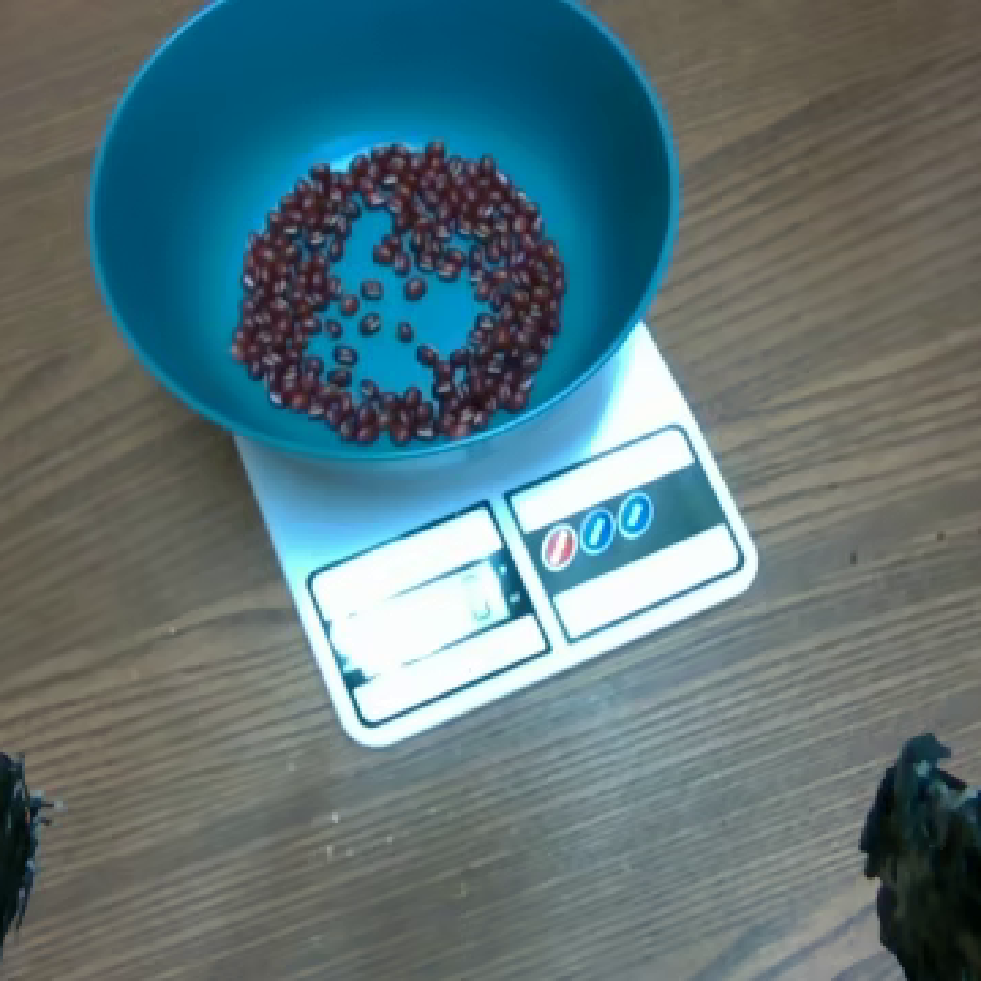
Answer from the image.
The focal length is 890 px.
Depth of the blue bowl located at [287, 83] from the viewer in cm? Roughly is fine. Use a full sentence.
Looking through the camera, the blue bowl located at [287, 83] is about 30 centimeters away.
Compute the depth of the white scale located at [489, 562] in camera coordinates. Answer in cm. Roughly is fine. Use a full sentence.
The distance from the camera to the white scale located at [489, 562] is 30 centimeters.
I'm trying to aim at the blue bowl located at [287, 83] — tell me the sideways and up/down shift. Answer in cm. Roughly is fine. Use a full sentence.
Relative to where the gripper currently aims, the blue bowl located at [287, 83] lies 6 centimeters to the left and 7 centimeters up.
Tell me the sideways distance I'd have to cover to line up with the white scale located at [489, 562]. Answer in cm. Roughly is fine. Use a full sentence.
The off-center distance of the white scale located at [489, 562] from the gripper centerline is 1 centimeter to the right.
